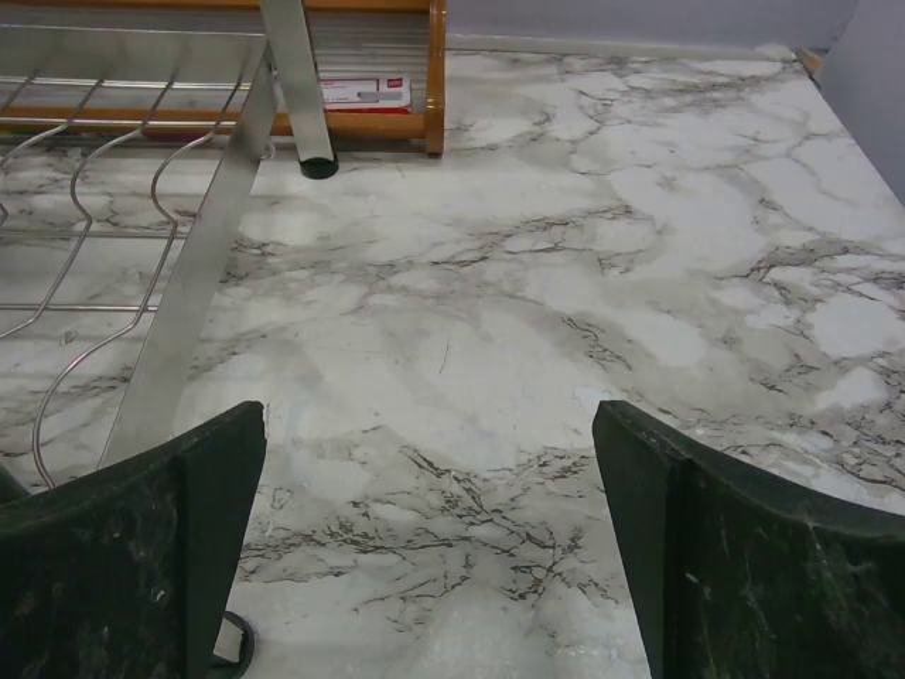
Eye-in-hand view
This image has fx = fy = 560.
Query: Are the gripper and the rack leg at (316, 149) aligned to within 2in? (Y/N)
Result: N
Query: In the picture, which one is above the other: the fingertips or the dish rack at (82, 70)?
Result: the dish rack at (82, 70)
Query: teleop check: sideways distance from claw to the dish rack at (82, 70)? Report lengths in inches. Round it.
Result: left by 8
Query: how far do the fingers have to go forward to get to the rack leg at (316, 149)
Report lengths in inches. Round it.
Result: 8
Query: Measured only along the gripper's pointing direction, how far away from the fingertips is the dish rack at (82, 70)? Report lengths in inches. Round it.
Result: 9
